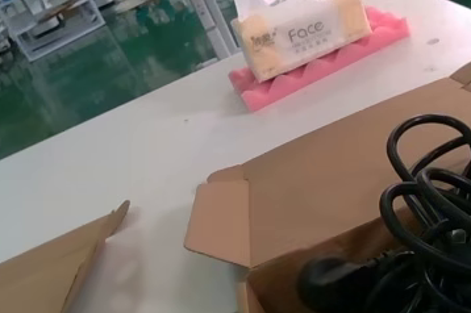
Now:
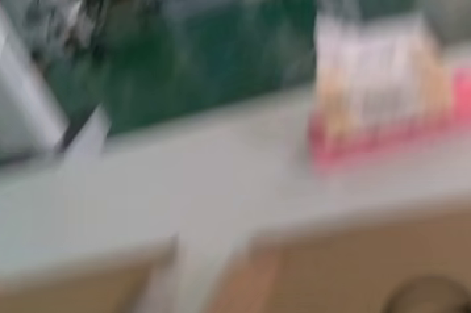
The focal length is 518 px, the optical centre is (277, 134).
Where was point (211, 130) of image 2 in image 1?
[126, 117]
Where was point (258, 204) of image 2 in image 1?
[203, 154]
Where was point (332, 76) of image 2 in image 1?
[253, 22]
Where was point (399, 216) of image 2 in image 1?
[350, 119]
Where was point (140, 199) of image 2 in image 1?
[66, 189]
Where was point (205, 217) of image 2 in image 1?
[149, 180]
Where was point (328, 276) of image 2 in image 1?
[304, 172]
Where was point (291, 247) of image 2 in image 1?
[254, 169]
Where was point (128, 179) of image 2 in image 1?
[45, 178]
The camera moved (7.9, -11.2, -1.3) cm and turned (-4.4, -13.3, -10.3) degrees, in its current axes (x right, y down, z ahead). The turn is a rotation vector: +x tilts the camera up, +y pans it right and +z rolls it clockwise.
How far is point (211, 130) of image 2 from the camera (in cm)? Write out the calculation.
Match in image 1: (126, 117)
Lens distortion: small
Corrected for the turn = (126, 117) rotated by (4.4, 13.3, 10.3) degrees = (258, 63)
Shift in y = 63 − 130 = -67 px
Pixels from centre = 63 − 134 = -71 px
Depth = (focal length × move down − pixels from centre × move ahead) ÷ shift = (518 × (-11.2) − (-71) × (-1.3)) ÷ (-67) = (-5801.6 − 92.3) ÷ (-67) = -5893.9 ÷ (-67) = 88.0 cm
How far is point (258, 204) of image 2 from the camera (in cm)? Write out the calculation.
Match in image 1: (203, 154)
Lens distortion: small
Corrected for the turn = (203, 154) rotated by (4.4, 13.3, 10.3) degrees = (324, 112)
Shift in y = 112 − 204 = -92 px
Pixels from centre = 112 − 134 = -22 px
Depth = (focal length × move down − pixels from centre × move ahead) ÷ shift = (518 × (-11.2) − (-22) × (-1.3)) ÷ (-92) = (-5801.6 − 28.6) ÷ (-92) = -5830.2 ÷ (-92) = 63.4 cm
